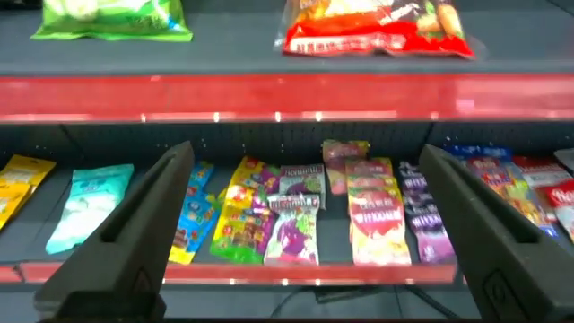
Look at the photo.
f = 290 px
Determine whether the spot at <311, 44> or the spot at <405, 294> is closer to the camera.
=> spot at <311, 44>
Determine whether the spot at <20, 51> or the spot at <376, 209> is closer to the camera.
=> spot at <20, 51>
Determine whether the spot at <461, 112> or the spot at <268, 274> is closer to the camera.
=> spot at <461, 112>
What's the depth of the spot at <95, 118> in this frame (mm)? Number only.
=> 279
